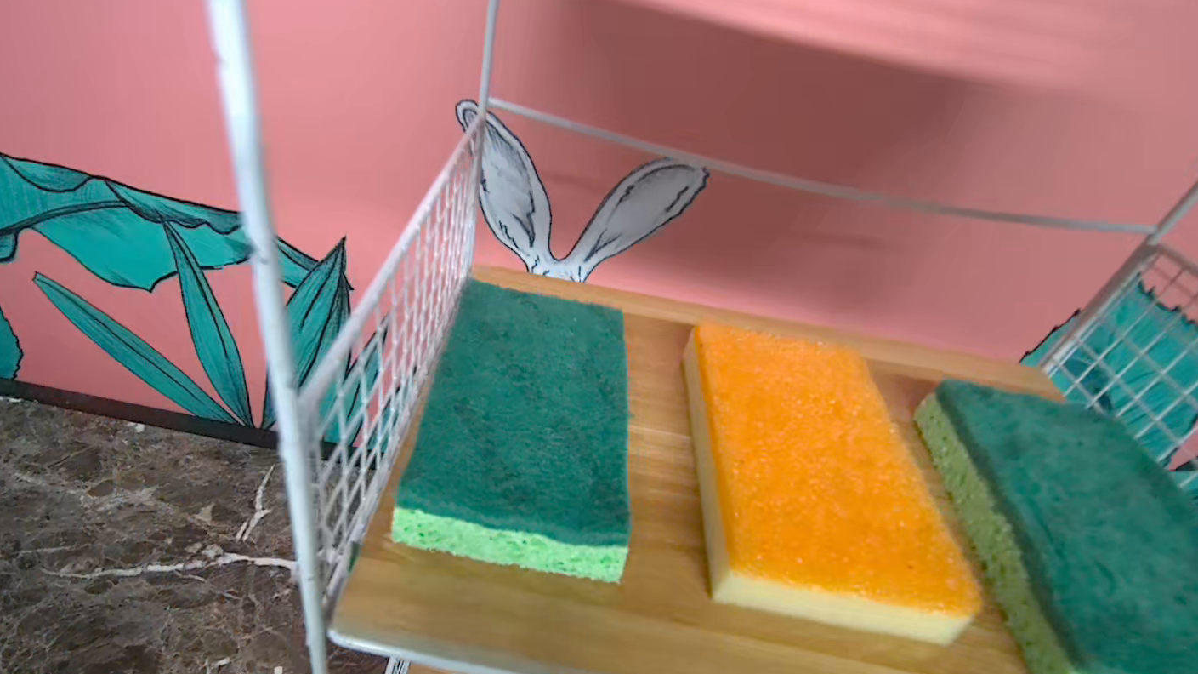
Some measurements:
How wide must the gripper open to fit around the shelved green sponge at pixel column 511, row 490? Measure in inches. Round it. I'd estimate 3 inches.
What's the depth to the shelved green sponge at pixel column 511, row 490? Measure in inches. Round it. It's about 7 inches away.
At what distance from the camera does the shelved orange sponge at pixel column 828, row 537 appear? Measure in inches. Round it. 7 inches or so.
